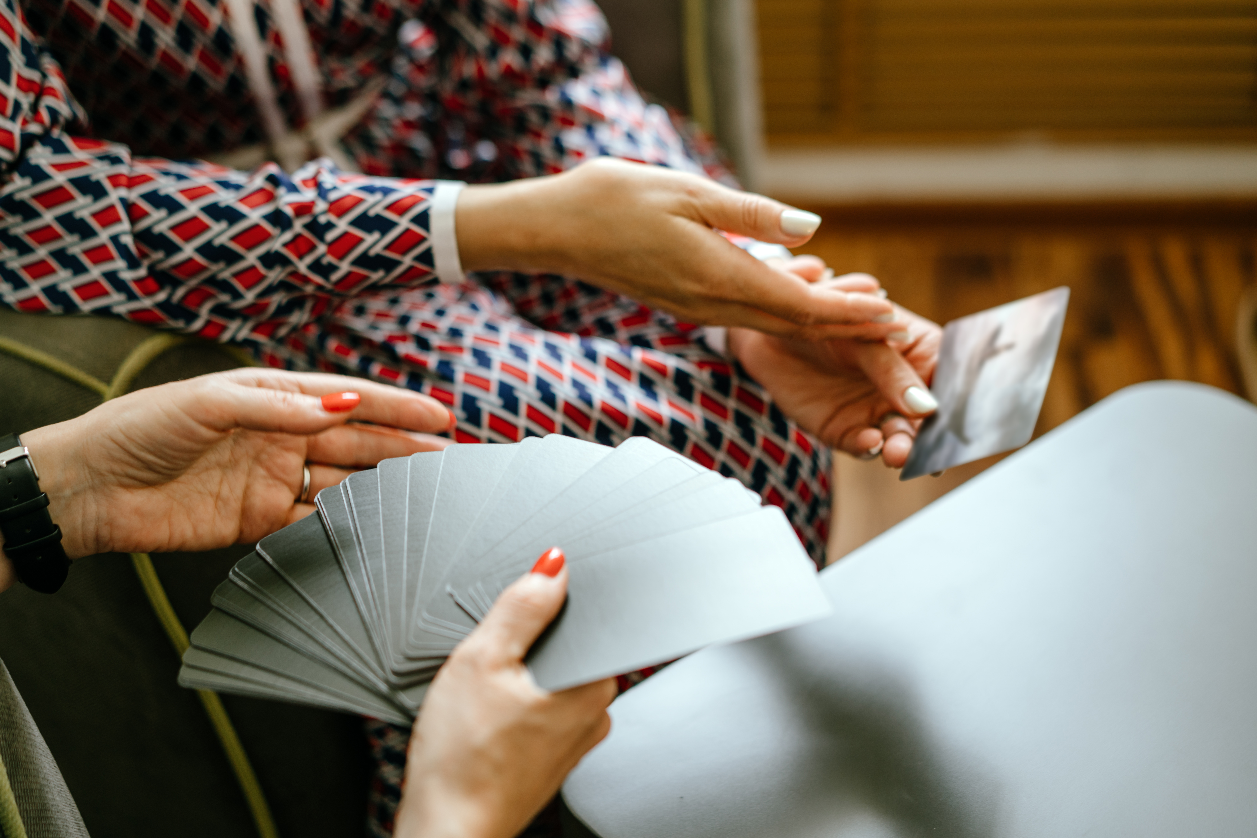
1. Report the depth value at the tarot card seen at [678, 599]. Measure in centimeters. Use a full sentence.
The camera's distance to the tarot card seen at [678, 599] comes out to 39.8 cm.
